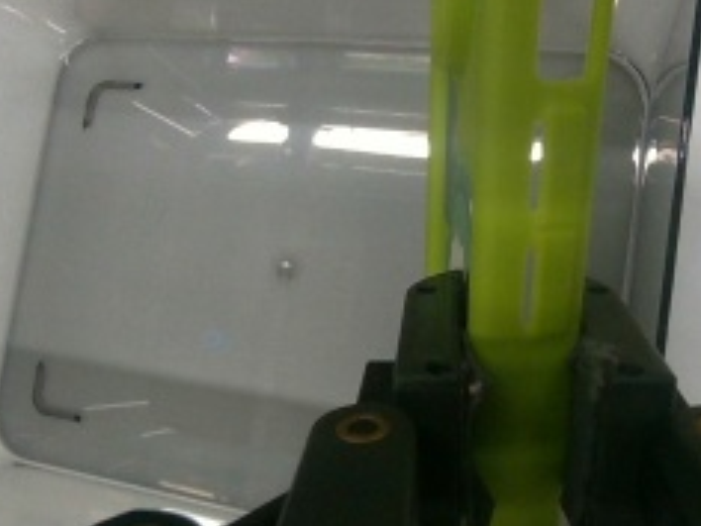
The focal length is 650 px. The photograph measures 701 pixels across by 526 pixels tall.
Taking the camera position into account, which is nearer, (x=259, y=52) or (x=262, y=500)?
(x=262, y=500)

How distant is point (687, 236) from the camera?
0.599 feet

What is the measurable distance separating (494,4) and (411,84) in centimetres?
15.1

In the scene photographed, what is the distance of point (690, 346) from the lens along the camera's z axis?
0.178m

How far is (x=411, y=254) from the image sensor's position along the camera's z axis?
0.698 feet

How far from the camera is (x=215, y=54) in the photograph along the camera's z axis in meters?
0.249

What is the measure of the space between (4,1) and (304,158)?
0.503 feet

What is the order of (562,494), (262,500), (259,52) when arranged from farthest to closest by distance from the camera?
(259,52) → (262,500) → (562,494)

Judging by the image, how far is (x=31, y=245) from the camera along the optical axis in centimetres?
26.7

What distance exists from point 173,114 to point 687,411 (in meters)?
0.221

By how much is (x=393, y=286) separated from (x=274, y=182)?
0.188 feet

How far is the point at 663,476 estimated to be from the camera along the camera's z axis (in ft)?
0.224

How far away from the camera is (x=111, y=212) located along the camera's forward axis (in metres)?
0.256

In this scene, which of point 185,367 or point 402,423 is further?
point 185,367

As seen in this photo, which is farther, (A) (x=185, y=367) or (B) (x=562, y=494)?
(A) (x=185, y=367)

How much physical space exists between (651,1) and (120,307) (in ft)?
0.690

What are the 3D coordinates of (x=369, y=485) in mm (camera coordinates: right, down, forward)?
(2, 22, 62)

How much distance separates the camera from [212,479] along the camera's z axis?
0.227m

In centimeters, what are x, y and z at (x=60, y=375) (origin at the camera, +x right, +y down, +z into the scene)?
(-10.6, 4.2, 25.5)

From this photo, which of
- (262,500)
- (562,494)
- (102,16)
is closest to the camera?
(562,494)

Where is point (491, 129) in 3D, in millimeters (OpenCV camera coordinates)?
(17, -16, 78)

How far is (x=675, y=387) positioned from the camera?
0.231 feet
